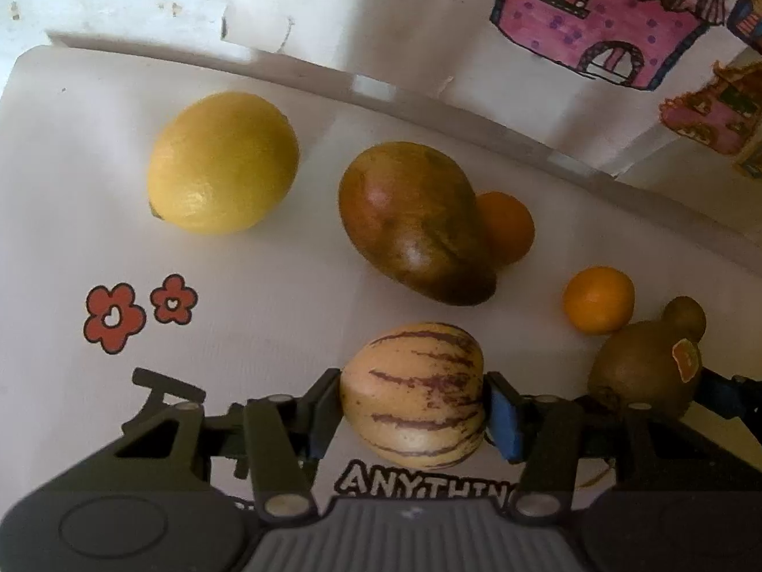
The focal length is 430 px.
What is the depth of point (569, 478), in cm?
6.5
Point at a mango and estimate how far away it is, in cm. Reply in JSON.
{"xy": [414, 220], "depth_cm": 14.9}
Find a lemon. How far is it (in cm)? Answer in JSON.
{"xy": [223, 161], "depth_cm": 13.5}
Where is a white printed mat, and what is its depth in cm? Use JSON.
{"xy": [120, 236], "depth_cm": 15.9}
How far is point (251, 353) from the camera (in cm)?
16.2
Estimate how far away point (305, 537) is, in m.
0.05
